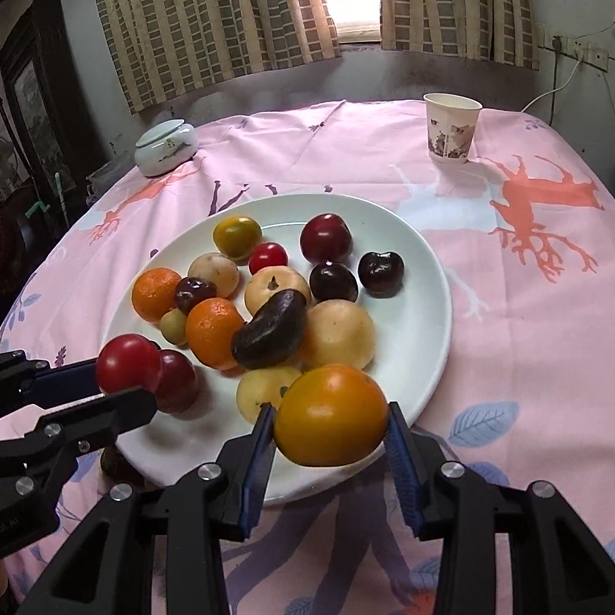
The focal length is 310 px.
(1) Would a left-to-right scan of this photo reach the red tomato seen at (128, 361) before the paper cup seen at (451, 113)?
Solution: yes
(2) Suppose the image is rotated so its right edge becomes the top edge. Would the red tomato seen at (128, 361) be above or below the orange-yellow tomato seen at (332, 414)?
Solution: below
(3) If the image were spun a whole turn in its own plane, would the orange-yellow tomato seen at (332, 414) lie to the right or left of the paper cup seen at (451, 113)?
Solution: left
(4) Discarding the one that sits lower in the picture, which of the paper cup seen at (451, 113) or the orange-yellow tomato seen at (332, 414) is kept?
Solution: the paper cup
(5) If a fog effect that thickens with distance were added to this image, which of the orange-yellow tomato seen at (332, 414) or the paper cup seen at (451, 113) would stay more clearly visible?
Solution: the orange-yellow tomato
